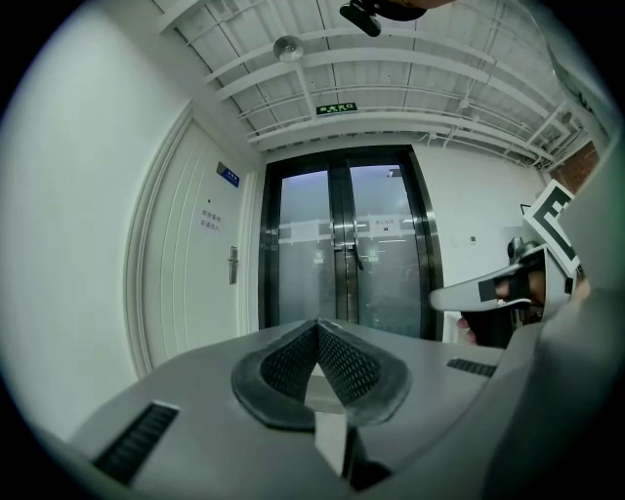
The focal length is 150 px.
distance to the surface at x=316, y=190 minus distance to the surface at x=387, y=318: 40 centimeters.
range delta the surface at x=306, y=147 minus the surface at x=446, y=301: 161 centimeters.
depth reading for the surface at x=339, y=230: 153 centimeters.
